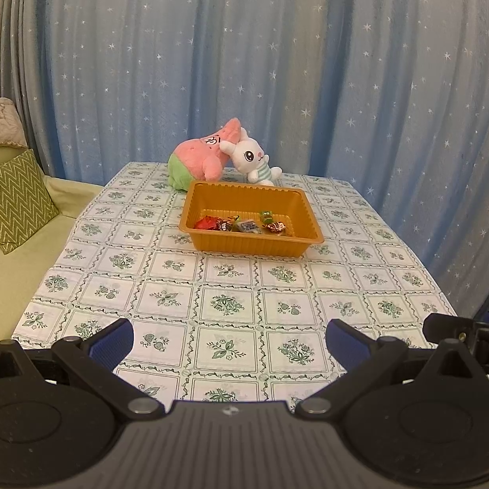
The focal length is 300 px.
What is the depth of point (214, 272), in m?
0.536
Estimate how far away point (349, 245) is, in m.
0.647
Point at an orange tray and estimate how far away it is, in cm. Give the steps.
Location: (250, 243)
Endpoints: (181, 215), (317, 223)
Span in the image = sqrt((317 - 181)^2 + (223 - 215)^2) = 136 px
Real span ≈ 27.6 cm
Depth = focal length * real span / span in the image = 300 * 27.6 / 136 = 60.9 cm
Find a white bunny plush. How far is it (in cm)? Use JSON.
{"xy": [250, 158], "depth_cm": 76.9}
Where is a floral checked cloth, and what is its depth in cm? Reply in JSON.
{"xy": [230, 292], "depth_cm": 49.5}
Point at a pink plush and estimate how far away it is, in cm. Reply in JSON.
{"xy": [203, 156], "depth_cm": 73.4}
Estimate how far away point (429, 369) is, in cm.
6.4
